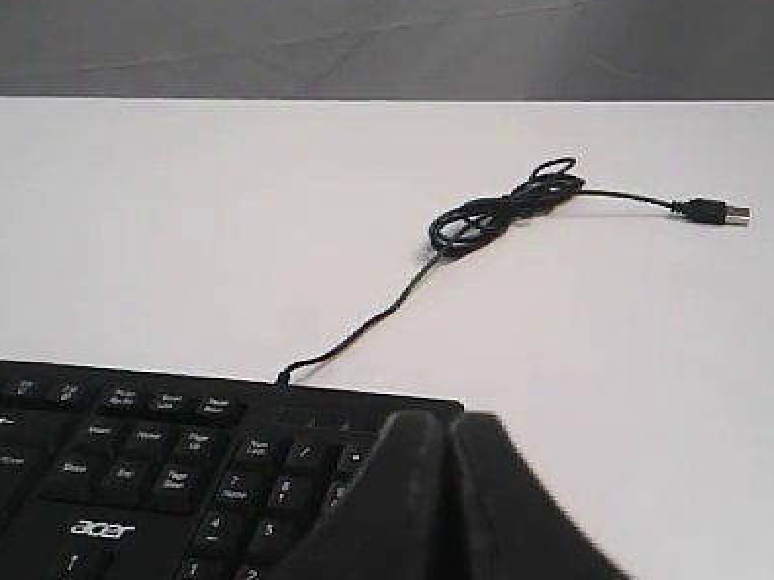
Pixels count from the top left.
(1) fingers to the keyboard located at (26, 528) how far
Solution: 0.269m
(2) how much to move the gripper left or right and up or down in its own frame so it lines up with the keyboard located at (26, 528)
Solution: 0.141m to the left; 0.133m down
